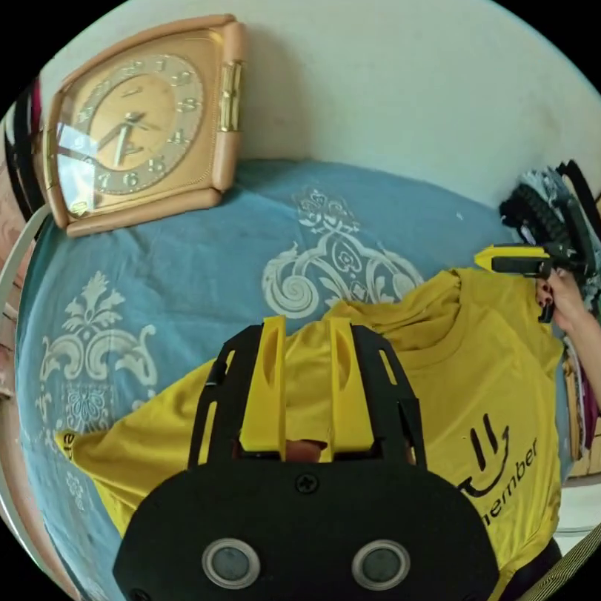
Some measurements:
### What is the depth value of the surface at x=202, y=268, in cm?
27.0 centimetres

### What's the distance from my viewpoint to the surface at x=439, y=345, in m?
0.250 metres

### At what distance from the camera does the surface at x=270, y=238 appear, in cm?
30.6 centimetres

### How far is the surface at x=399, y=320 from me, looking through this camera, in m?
0.259 metres

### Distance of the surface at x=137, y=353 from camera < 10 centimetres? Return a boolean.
false

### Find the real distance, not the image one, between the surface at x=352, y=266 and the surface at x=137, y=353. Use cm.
31.2 centimetres

